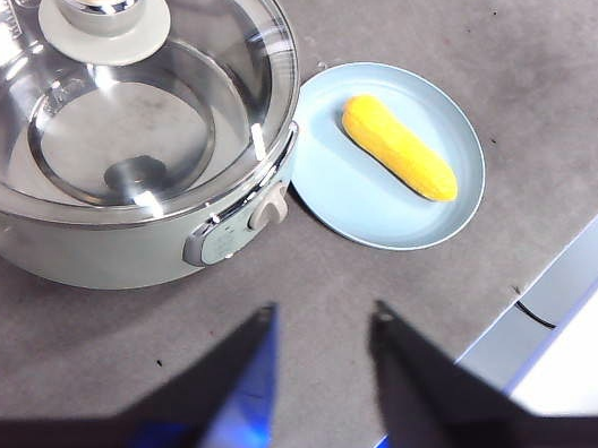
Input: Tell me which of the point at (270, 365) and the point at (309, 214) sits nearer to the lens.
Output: The point at (270, 365)
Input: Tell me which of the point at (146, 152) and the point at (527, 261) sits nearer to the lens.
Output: The point at (146, 152)
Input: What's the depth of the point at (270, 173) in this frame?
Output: About 33.5 centimetres
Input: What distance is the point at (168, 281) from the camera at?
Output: About 37.8 centimetres
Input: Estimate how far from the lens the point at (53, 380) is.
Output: About 37.6 centimetres
